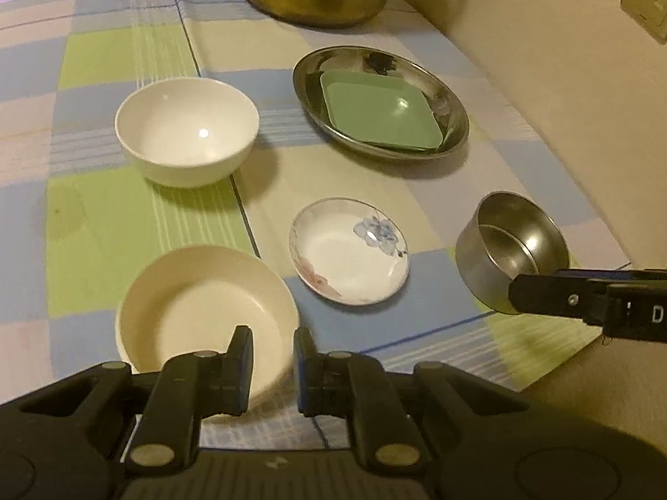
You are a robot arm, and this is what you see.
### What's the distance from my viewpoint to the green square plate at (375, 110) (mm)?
485 mm

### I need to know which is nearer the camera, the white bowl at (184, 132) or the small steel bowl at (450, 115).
the white bowl

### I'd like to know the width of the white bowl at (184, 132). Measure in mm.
123 mm

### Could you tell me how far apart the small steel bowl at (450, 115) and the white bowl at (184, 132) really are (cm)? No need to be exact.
31 cm

